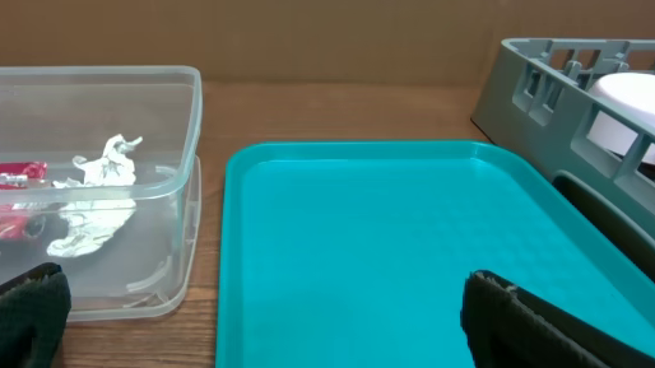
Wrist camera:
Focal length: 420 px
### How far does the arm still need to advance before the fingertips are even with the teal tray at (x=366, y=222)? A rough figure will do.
About 22 cm

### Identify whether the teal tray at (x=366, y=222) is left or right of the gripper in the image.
Right

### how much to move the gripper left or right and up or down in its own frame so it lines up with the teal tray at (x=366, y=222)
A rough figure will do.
Right: 8 cm, then down: 15 cm

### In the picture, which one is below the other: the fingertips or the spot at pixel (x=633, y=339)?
The spot at pixel (x=633, y=339)

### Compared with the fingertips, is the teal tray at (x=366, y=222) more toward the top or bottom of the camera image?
Top

